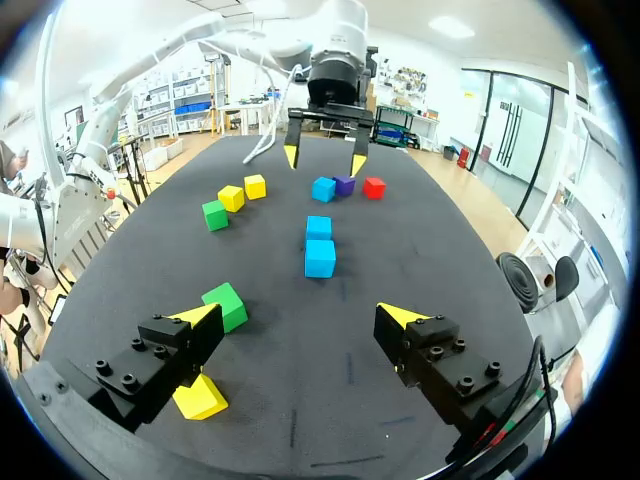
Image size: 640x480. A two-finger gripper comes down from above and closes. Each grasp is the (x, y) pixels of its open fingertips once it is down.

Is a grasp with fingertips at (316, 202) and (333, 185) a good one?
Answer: No

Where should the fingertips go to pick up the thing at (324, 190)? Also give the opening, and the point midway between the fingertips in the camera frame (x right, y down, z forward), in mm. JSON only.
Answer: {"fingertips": [[311, 189], [337, 198]], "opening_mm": 52, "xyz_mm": [31, -68, 365]}

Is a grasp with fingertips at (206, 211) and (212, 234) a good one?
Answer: Yes

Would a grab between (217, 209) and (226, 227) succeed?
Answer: Yes

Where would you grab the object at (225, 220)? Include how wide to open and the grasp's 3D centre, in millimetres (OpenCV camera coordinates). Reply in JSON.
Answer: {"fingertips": [[199, 225], [232, 214]], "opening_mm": 51, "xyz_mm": [-131, -18, 289]}

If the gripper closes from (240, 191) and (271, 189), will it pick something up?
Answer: Yes

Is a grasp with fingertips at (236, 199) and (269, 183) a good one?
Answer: No

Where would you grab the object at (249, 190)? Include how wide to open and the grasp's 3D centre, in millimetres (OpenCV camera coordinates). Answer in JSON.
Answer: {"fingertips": [[240, 193], [269, 188]], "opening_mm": 53, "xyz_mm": [-89, -73, 359]}

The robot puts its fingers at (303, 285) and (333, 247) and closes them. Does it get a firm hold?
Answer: Yes

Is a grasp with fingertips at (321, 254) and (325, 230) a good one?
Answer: No

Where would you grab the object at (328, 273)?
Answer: [[295, 262], [341, 264]]

